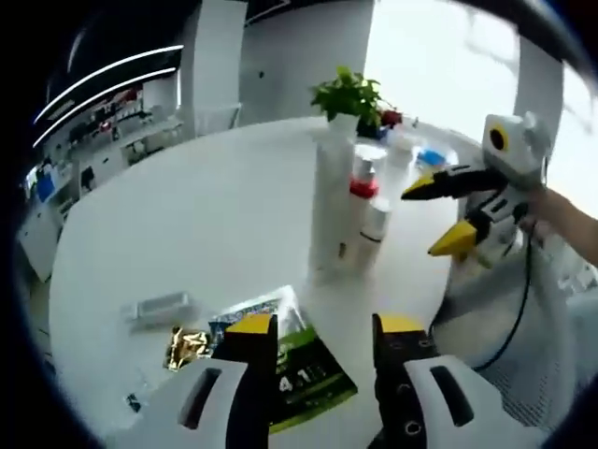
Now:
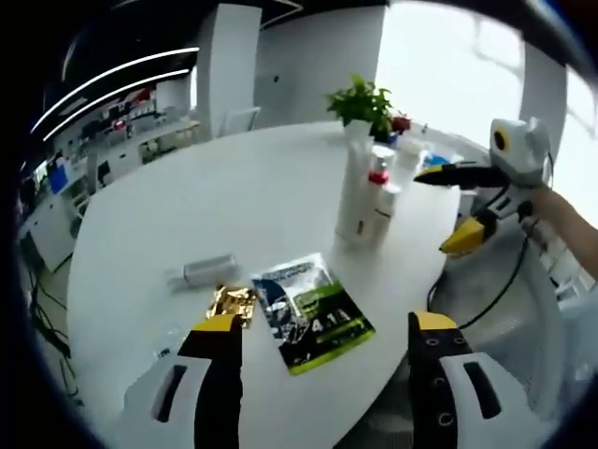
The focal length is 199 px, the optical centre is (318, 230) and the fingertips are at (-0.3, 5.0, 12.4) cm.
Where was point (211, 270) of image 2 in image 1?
[165, 310]
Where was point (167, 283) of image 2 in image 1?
[125, 322]
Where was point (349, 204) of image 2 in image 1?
[325, 220]
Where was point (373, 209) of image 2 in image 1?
[357, 231]
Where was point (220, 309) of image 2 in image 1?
[177, 356]
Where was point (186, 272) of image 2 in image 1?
[140, 312]
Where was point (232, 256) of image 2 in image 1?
[186, 295]
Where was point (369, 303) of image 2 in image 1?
[350, 353]
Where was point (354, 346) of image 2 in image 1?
[330, 408]
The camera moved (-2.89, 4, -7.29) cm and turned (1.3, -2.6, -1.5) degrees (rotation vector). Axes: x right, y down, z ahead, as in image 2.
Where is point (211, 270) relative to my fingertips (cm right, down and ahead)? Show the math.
In image 1: (165, 310)
Lens distortion: too large to triangulate
Depth by eye ≈ 24.7 cm
Right of the camera ≈ -15.3 cm
Down from the camera ≈ 5.6 cm
Offset = (right, down, depth) − fingertips = (-15.3, 5.6, 24.7) − (-0.3, 5.0, 12.4) = (-15.0, 0.6, 12.3) cm
Would closing now pinch that exact spot? no
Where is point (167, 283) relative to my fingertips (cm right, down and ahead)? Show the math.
In image 1: (125, 322)
Lens distortion: too large to triangulate
Depth by eye ≈ 24.0 cm
Right of the camera ≈ -24.1 cm
Down from the camera ≈ 8.4 cm
Offset = (right, down, depth) − fingertips = (-24.1, 8.4, 24.0) − (-0.3, 5.0, 12.4) = (-23.8, 3.4, 11.6) cm
Would closing now pinch that exact spot? no
